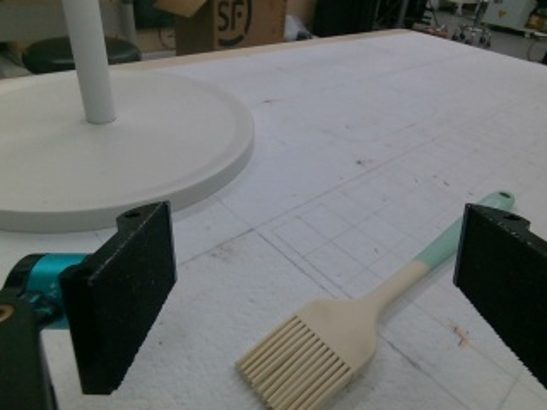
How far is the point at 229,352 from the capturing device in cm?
13.9

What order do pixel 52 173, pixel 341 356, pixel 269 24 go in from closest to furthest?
pixel 341 356
pixel 52 173
pixel 269 24

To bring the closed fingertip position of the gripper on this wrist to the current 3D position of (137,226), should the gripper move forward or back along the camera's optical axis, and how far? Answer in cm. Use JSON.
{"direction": "back", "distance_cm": 2.7}

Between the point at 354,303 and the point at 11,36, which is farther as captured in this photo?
the point at 11,36

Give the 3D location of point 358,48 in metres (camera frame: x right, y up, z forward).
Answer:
(0.122, 0.225, 0.530)

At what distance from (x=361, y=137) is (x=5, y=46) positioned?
7.737 feet

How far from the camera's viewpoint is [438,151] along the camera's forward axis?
0.948 ft

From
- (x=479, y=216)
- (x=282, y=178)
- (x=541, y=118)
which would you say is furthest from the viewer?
(x=541, y=118)

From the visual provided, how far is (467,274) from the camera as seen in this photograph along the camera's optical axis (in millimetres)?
97

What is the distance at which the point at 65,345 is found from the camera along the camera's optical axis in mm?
121

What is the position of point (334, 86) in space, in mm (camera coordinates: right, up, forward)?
(64, 125, 390)

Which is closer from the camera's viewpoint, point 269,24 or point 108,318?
point 108,318

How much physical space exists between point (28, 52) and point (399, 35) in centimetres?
99.5

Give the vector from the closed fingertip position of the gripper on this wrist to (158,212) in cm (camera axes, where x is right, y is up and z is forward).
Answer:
(-4.1, 0.6, -1.7)

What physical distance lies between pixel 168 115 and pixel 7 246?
14.0 cm

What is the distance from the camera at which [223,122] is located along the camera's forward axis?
27.1cm

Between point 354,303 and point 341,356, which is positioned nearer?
point 341,356

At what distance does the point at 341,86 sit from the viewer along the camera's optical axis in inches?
15.41

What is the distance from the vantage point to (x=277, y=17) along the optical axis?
6.658ft

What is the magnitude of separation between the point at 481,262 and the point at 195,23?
193.0cm

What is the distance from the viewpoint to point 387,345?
14.7 centimetres

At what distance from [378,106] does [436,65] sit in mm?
208

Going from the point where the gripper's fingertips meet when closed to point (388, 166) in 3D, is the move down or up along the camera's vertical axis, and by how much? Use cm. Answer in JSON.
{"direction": "up", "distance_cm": 3.5}

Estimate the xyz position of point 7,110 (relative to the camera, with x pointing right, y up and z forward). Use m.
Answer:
(-0.184, 0.066, 0.257)

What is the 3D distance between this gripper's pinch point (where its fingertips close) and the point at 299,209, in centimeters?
10.0

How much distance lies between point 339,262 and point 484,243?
9.7 cm

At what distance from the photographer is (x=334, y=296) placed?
0.540 ft
